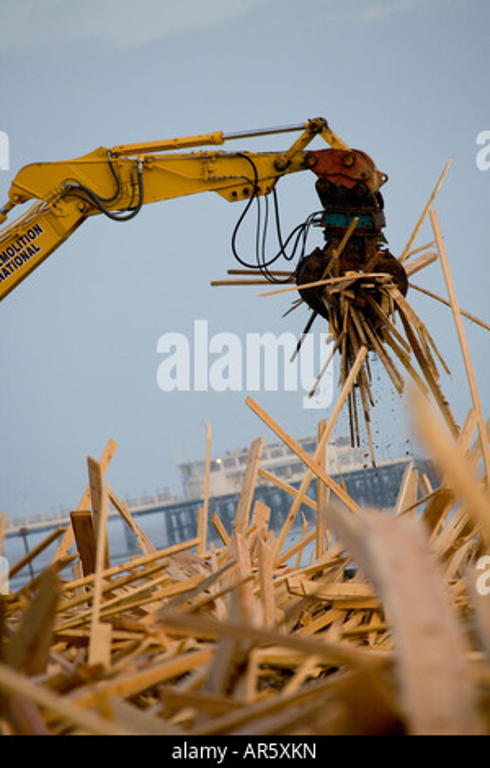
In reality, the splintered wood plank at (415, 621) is 15 cm wide.
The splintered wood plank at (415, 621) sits 297 cm from the camera.
